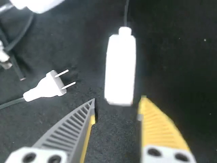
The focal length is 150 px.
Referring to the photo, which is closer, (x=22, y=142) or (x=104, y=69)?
(x=104, y=69)

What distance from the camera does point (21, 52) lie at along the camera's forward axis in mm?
147

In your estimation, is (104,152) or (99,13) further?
(104,152)

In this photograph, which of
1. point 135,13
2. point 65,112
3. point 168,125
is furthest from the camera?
point 65,112

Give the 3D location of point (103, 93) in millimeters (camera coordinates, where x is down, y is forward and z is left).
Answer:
(14, 151, 1)

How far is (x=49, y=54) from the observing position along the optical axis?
0.145 m

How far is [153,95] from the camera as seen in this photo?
0.147 m

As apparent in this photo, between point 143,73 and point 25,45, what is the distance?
11.3 cm

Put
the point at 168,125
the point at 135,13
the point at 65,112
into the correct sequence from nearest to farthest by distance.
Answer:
the point at 168,125 < the point at 135,13 < the point at 65,112

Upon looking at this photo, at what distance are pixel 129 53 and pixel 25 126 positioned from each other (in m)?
0.139

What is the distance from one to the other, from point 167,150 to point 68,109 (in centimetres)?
10.8

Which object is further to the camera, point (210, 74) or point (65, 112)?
point (65, 112)

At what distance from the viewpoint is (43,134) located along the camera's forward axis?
6.63 inches

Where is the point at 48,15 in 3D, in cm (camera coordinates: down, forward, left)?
(-5.6, 13.6, 5.0)

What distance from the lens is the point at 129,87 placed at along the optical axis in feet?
0.338

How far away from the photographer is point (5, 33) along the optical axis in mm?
143

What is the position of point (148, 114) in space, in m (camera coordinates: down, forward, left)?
(0.024, 0.107, -0.030)

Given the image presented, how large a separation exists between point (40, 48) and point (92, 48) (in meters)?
0.049

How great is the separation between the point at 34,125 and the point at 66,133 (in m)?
0.095

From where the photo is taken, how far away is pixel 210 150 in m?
0.157

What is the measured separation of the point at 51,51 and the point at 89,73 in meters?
0.041

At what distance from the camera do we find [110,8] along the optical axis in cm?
13.1

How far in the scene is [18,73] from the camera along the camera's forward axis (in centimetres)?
14.4
